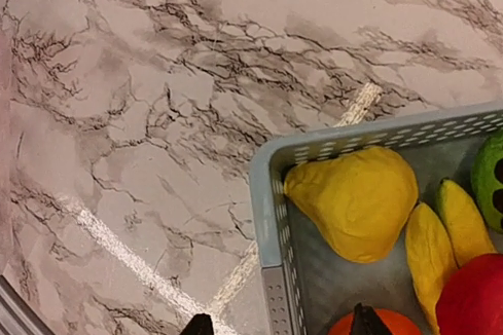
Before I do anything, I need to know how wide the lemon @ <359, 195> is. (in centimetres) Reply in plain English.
The breadth of the lemon @ <359, 195> is about 6.5 cm.
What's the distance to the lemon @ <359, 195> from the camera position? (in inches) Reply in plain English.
The lemon @ <359, 195> is at a depth of 7.4 in.
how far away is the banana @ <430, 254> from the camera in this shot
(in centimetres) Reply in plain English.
Along the camera's viewing axis, the banana @ <430, 254> is 21.4 cm out.
